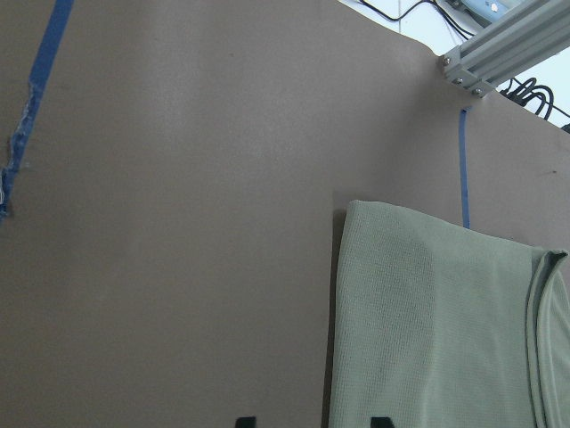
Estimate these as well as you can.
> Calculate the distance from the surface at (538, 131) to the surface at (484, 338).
31.9 centimeters
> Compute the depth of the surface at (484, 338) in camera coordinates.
About 39.9 centimeters.
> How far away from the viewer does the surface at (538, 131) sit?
I'd estimate 55.8 centimeters.
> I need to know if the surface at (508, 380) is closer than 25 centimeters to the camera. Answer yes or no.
No
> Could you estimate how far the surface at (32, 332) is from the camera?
Maybe 22.4 centimeters.
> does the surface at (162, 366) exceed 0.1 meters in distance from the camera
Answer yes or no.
Yes
